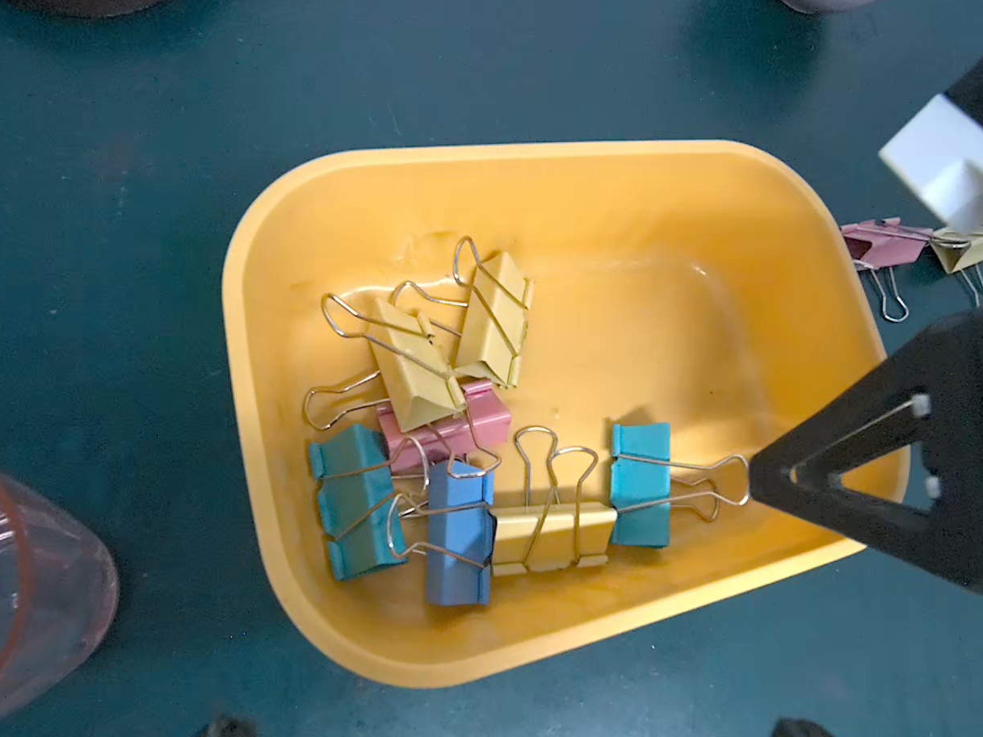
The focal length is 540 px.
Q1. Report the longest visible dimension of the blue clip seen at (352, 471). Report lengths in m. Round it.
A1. 0.05 m

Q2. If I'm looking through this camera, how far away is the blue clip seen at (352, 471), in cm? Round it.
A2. 20 cm

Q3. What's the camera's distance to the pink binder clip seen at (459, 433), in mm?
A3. 215 mm

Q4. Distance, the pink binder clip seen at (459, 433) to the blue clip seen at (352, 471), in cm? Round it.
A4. 4 cm

